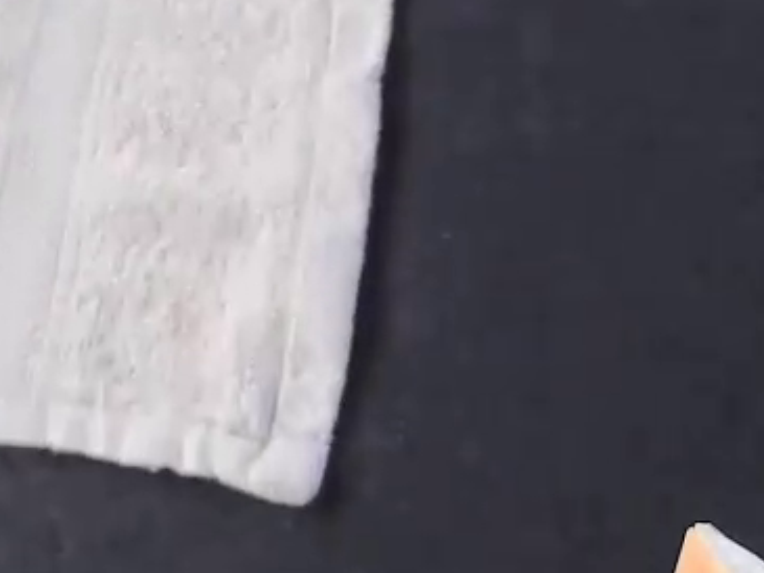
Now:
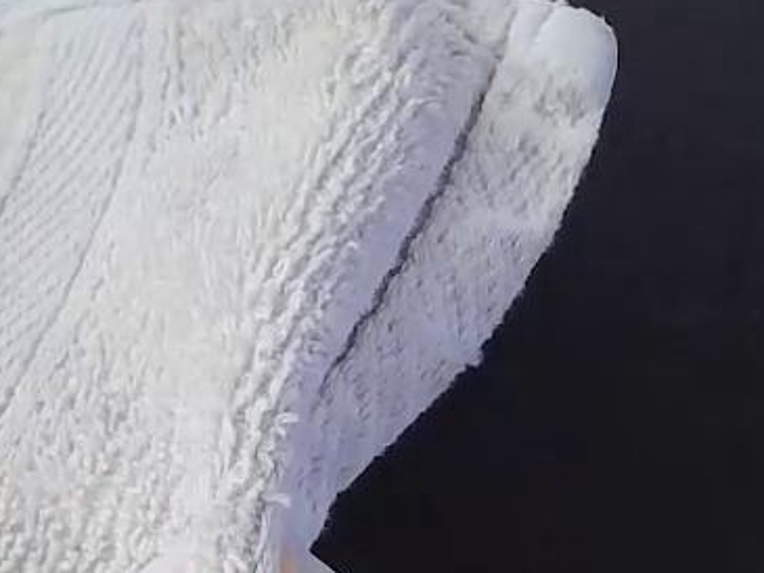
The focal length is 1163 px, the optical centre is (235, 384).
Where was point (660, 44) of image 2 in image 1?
out of view
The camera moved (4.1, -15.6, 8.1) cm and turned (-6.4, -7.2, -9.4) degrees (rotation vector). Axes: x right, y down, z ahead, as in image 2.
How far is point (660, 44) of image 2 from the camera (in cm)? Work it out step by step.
In image 1: out of view, so can't triangulate
Depth by eye ≈ 17.2 cm
